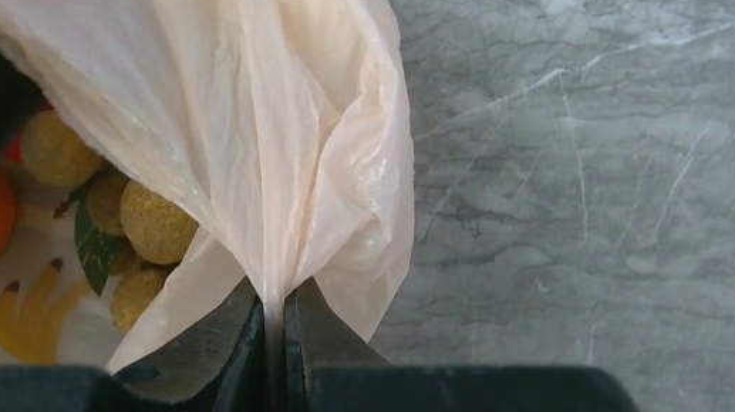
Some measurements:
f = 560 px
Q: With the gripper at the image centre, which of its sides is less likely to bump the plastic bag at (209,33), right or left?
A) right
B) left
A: A
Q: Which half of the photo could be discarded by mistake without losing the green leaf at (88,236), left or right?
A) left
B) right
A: B
